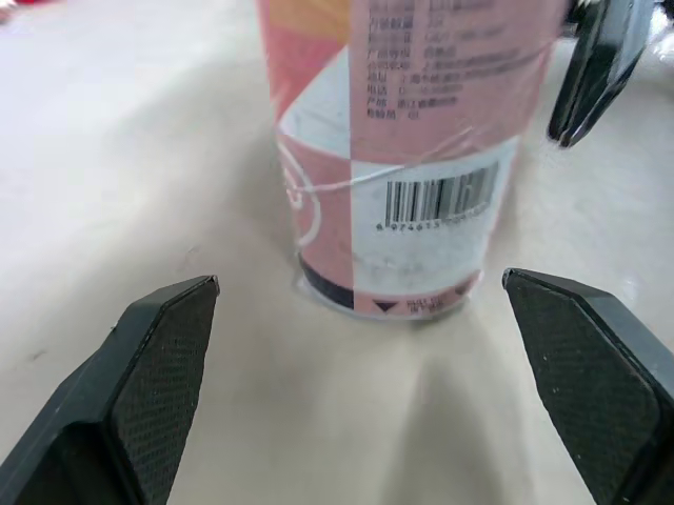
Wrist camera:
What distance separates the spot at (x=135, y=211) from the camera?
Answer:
about 173mm
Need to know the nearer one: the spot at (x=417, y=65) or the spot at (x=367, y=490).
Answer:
the spot at (x=417, y=65)
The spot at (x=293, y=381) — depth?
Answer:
about 115mm
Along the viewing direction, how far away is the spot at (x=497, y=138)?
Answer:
about 83mm
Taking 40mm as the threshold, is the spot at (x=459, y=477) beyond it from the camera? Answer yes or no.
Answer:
yes
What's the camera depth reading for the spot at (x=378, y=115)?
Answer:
about 76mm
